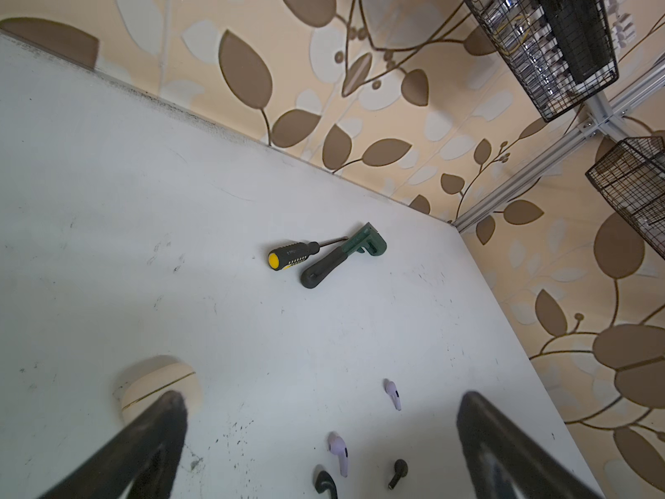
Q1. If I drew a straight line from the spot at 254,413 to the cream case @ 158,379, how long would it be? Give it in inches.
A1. About 4 in.

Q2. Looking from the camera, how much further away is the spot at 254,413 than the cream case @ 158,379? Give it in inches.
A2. The spot at 254,413 is 2 in farther back.

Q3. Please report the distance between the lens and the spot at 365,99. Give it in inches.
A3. The camera is 21 in from the spot at 365,99.

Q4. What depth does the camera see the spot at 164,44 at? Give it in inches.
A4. 15 in.

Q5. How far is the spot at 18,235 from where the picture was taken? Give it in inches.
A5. About 9 in.

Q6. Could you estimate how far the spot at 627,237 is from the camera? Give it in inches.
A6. Approximately 25 in.

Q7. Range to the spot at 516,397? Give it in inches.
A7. Estimated at 22 in.

